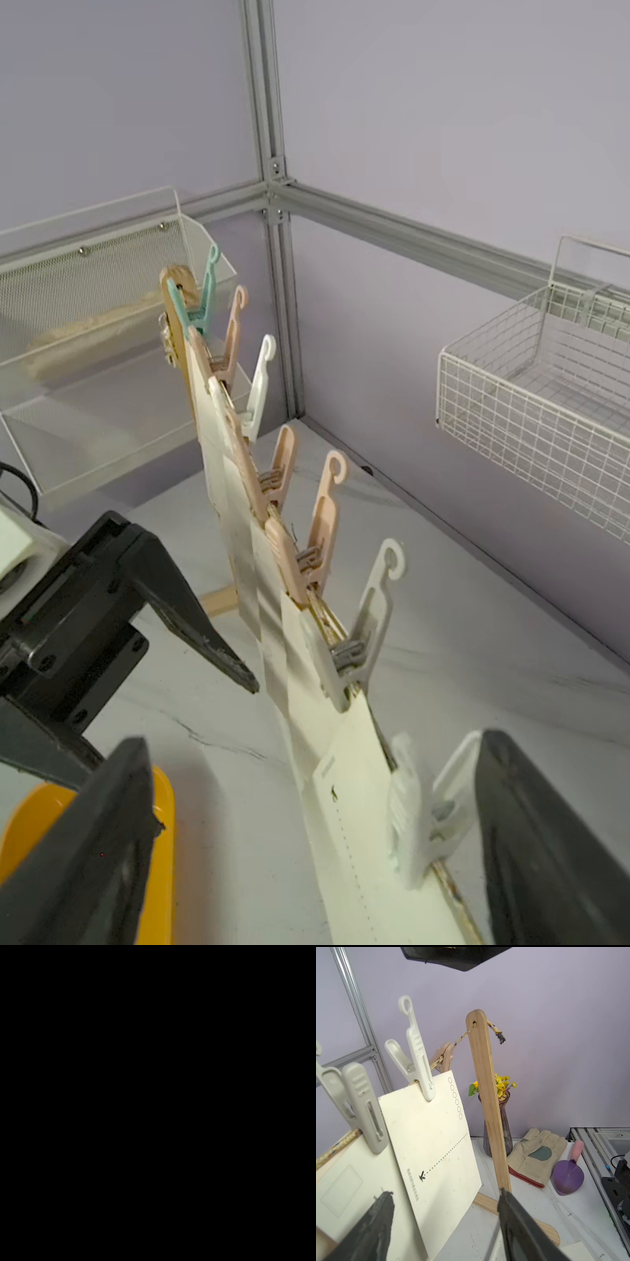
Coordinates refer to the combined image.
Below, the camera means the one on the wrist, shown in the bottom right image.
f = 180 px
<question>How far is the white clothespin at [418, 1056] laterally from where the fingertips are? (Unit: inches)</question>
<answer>Left by 1.0 inches.</answer>
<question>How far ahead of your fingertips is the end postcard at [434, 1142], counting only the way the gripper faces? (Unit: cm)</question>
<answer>6.9 centimeters.</answer>
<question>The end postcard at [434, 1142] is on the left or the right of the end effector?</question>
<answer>Left.</answer>
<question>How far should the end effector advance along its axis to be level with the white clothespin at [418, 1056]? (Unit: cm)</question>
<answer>8.3 centimeters.</answer>
